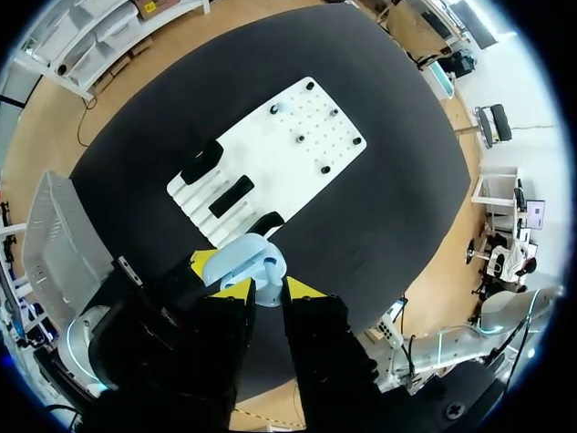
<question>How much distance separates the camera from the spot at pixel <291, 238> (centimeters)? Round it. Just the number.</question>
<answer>30</answer>
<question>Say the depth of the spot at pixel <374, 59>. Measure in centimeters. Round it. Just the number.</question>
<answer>30</answer>
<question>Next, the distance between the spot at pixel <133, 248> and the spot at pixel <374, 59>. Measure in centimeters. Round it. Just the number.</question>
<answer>62</answer>
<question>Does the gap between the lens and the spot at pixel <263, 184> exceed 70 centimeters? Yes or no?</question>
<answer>No</answer>
